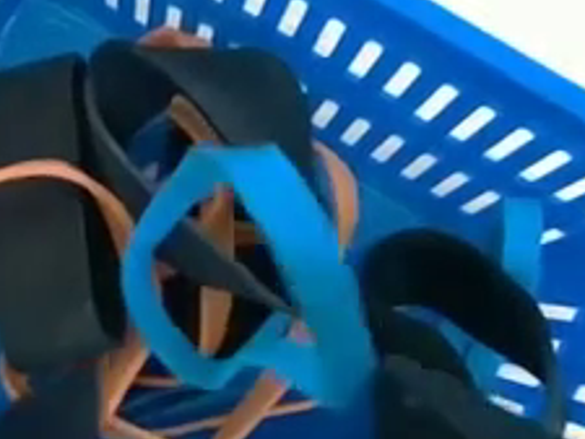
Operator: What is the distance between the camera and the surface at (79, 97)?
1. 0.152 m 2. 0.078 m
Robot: 1
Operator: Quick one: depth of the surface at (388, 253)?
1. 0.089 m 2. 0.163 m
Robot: 2
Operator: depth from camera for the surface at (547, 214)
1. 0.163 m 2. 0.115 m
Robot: 1
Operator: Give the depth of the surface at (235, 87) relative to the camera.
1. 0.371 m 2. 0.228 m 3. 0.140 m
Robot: 3
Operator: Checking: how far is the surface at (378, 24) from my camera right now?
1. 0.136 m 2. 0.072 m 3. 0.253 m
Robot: 1
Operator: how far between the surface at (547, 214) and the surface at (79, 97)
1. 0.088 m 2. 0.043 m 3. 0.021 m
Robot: 1
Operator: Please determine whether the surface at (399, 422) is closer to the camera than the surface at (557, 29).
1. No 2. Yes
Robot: 2
